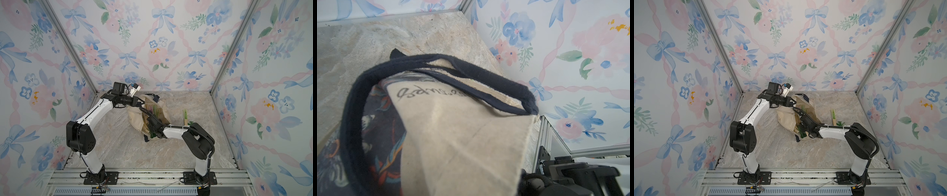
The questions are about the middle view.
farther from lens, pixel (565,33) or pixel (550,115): pixel (550,115)
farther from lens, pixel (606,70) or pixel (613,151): pixel (613,151)
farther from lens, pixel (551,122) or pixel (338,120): pixel (551,122)
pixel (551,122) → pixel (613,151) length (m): 0.287
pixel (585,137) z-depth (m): 0.684
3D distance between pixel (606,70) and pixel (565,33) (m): 0.214
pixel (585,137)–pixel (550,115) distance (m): 0.204
